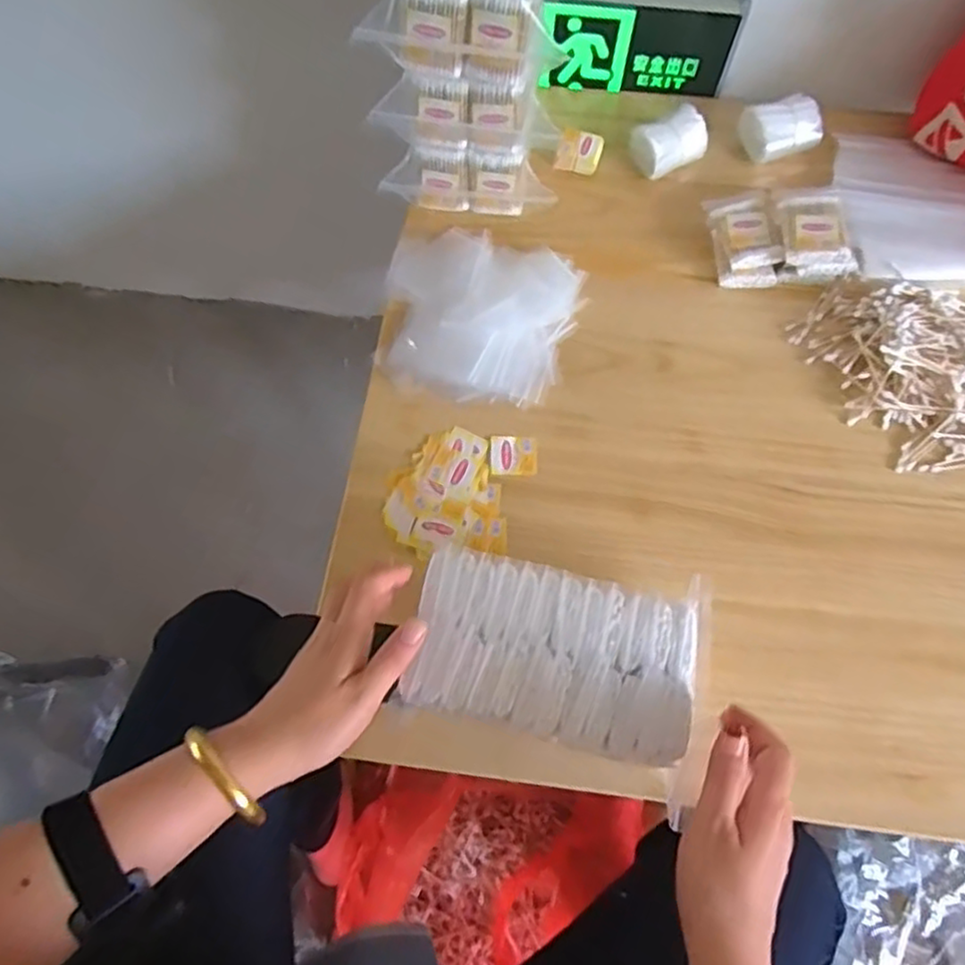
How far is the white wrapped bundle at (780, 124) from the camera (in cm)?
75.6
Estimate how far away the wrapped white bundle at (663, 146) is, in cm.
75.6
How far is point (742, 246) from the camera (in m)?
0.695
